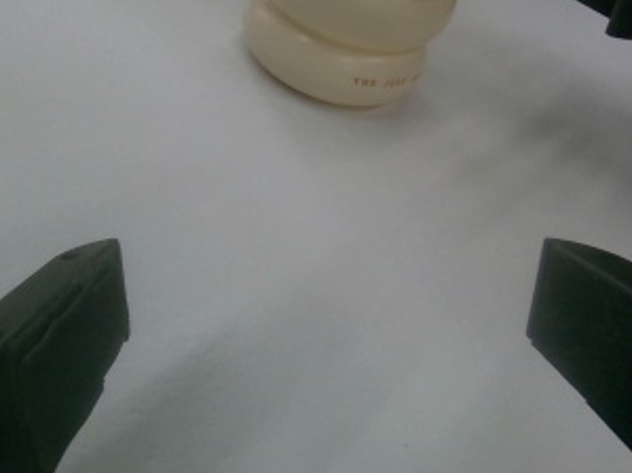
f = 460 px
Let me know the depth of point (275, 146). Tell me briefly.

It's roughly 20.7 cm from the lens.

Let me know the depth of point (91, 199). Tell me briefly.

It's roughly 15.8 cm from the lens.

Let me know the depth of point (453, 64). Tell me briefly.

It's roughly 31.7 cm from the lens.

Let me know the depth of point (400, 186). Tell me briefly.

It's roughly 21.6 cm from the lens.

Let me know the depth of point (506, 178). Tell me briefly.

It's roughly 24.7 cm from the lens.

